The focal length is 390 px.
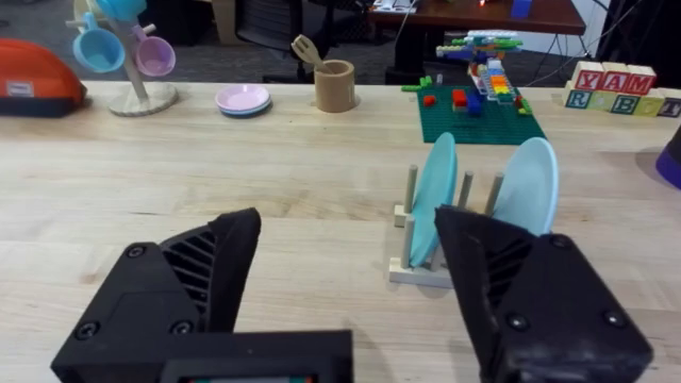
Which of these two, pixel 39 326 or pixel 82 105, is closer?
pixel 39 326

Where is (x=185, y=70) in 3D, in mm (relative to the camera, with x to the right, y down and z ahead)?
(-1140, -826, 2784)

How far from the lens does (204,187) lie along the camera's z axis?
44.5 centimetres

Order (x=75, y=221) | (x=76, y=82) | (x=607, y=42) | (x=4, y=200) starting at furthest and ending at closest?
(x=607, y=42) → (x=76, y=82) → (x=4, y=200) → (x=75, y=221)

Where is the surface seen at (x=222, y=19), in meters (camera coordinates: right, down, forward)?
(-0.942, -1.285, 2.999)

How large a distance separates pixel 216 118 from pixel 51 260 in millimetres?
274

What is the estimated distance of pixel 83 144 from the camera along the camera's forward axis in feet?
1.703

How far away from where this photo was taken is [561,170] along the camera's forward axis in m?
0.461

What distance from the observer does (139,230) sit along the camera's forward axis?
395mm

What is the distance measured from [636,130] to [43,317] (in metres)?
0.700

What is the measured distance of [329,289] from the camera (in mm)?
339

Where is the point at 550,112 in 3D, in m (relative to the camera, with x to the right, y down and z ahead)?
(0.297, -0.107, 0.563)

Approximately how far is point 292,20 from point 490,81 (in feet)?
4.901

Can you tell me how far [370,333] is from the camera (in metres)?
0.307

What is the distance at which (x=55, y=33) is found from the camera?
312.2 centimetres

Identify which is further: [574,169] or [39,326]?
[574,169]

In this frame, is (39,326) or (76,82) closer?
(39,326)

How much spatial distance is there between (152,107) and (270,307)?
40.1 centimetres

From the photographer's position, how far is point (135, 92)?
1.940 feet

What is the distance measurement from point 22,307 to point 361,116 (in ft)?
1.408

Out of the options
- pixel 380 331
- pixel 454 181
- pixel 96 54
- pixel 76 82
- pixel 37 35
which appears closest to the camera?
pixel 454 181

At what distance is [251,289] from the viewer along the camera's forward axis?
0.340 m

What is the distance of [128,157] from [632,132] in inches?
26.04
